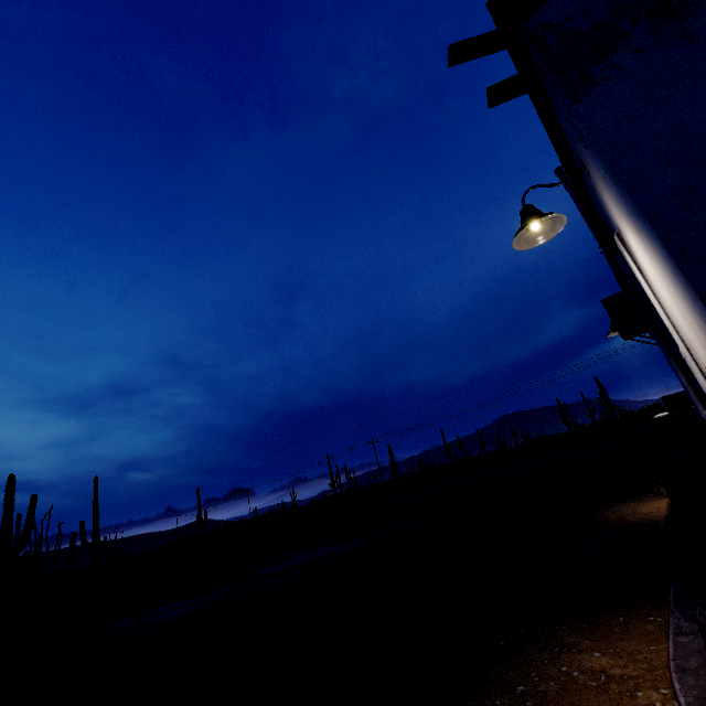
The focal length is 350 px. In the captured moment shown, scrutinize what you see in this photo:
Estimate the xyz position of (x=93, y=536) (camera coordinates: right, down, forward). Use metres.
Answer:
(-24.86, 17.58, 33.78)

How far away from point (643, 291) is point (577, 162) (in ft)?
5.94

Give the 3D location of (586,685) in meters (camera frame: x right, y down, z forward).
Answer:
(1.72, 2.45, 2.61)

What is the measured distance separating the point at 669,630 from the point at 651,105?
12.5 feet

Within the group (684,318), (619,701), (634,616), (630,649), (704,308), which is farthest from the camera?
(634,616)

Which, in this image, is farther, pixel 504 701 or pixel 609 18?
pixel 504 701

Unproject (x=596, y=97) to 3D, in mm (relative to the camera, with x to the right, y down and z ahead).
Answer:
(1277, -1341, 1854)

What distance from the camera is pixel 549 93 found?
97.7 inches

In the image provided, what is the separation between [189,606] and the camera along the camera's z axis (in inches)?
462

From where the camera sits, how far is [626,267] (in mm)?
4566

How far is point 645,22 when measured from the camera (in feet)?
5.71

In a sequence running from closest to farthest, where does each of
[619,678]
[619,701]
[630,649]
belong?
1. [619,701]
2. [619,678]
3. [630,649]

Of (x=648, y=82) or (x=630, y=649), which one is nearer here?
(x=648, y=82)

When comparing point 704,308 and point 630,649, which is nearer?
point 704,308

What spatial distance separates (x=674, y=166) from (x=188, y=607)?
15.2m

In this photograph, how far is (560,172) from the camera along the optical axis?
4668 mm

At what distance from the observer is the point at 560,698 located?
101 inches

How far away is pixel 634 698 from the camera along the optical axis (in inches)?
92.6

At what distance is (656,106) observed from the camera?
1679 millimetres

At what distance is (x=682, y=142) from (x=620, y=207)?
2.29ft

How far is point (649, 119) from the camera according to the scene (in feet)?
5.56

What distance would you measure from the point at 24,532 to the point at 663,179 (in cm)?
2851

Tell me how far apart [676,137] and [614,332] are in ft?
24.6
